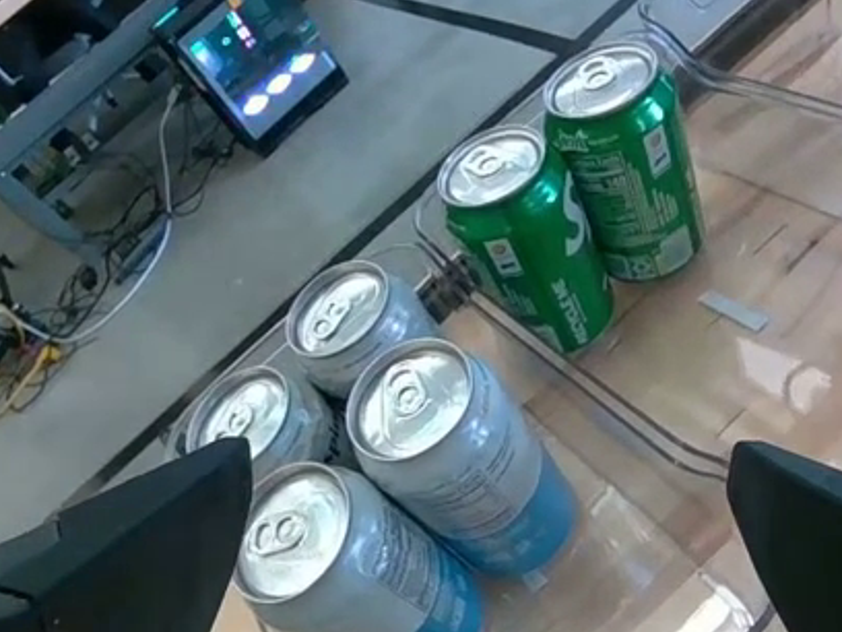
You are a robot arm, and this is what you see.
A person stands in front of the camera, facing it. Which of their hands, right or left, is farther from the green can at (609, 93)?
A. right
B. left
=> A
Wiping the photo from its left edge toward its right edge, which gets reached sooner, the green can at (609, 93) or the silver-topped can at (351, 581)?
A. the silver-topped can
B. the green can
=> A
